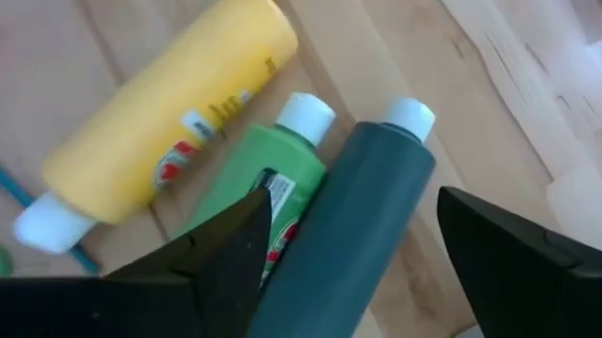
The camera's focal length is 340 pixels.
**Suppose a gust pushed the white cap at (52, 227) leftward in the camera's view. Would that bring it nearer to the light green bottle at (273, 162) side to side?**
No

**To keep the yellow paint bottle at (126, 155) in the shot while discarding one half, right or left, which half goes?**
Right

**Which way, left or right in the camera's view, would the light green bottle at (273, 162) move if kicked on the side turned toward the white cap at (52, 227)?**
Right

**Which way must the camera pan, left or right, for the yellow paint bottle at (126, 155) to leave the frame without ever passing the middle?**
Right

